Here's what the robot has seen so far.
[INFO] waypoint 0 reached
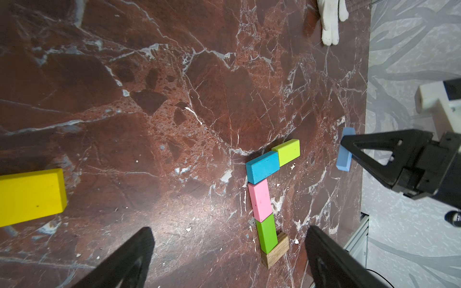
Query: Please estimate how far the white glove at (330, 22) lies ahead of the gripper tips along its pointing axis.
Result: 34.9 centimetres
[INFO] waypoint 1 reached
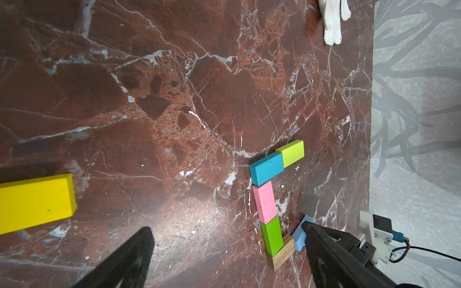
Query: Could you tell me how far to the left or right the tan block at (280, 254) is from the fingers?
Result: right by 8.9 centimetres
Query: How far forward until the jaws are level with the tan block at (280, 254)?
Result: 10.7 centimetres
